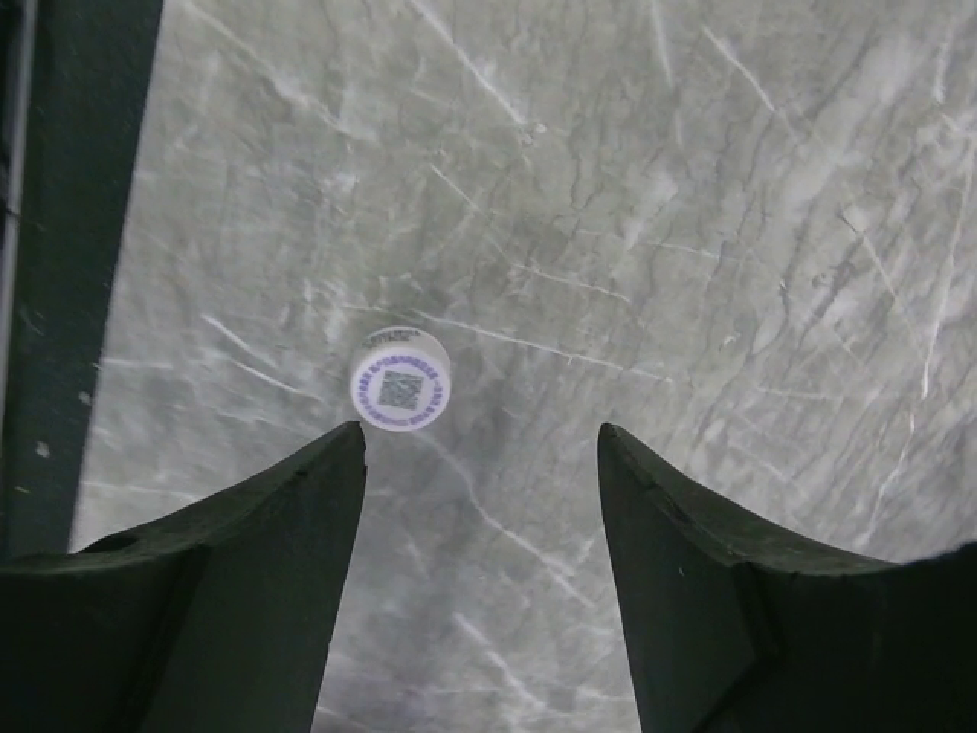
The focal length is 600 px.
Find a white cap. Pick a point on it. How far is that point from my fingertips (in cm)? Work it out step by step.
Where the fingertips would meet: at (478, 437), depth ≈ 14.9 cm
White cap: at (402, 367), depth ≈ 17.2 cm
Forward = object depth - fingertip depth = 17.2 - 14.9 = 2.3 cm
Right of the fingertips ≈ -2.2 cm
Down from the fingertips ≈ -1.7 cm
Total distance = sqrt(forward^2 + right^2 + down^2) = sqrt(2.3^2 + (-2.2)^2 + (-1.7)^2) = 3.6 cm
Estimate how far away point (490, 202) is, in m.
0.17
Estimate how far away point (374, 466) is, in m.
0.20
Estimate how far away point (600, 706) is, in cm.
28.7
